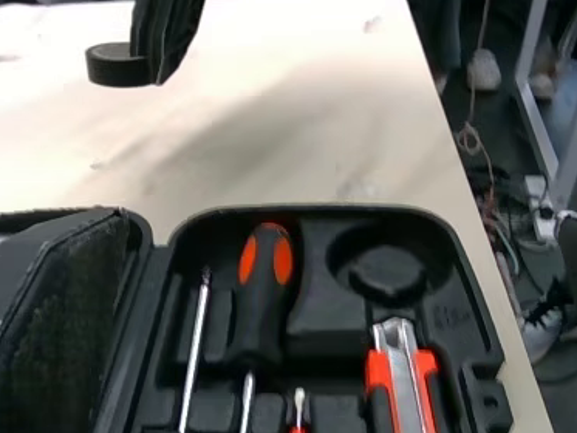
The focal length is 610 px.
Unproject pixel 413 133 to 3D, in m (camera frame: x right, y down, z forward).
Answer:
(0.088, -0.058, 0.431)

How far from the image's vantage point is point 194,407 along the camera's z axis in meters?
0.229

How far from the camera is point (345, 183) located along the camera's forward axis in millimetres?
383

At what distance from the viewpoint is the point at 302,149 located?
1.372 ft

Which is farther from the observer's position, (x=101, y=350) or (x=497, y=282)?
(x=497, y=282)

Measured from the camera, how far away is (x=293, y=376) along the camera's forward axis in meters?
0.254

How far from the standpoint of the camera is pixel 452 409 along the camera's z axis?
0.220m

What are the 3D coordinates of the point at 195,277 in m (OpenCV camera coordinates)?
(-0.044, 0.030, 0.293)

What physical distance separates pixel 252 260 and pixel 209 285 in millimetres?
23

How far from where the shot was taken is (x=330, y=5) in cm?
66.5

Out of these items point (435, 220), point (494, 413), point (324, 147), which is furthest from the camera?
point (324, 147)

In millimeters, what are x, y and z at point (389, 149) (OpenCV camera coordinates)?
(68, -45, 415)

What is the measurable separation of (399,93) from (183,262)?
0.262m

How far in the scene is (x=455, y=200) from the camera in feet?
1.196

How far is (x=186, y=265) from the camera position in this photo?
0.293 m

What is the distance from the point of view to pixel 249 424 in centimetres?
22.4

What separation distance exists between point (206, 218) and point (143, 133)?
0.166m

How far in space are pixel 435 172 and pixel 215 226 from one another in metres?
0.158

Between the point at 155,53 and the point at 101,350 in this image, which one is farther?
the point at 155,53

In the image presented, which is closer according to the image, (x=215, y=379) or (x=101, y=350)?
(x=101, y=350)

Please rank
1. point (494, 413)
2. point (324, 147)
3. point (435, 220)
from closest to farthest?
point (494, 413)
point (435, 220)
point (324, 147)

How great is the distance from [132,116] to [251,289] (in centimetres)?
24.7
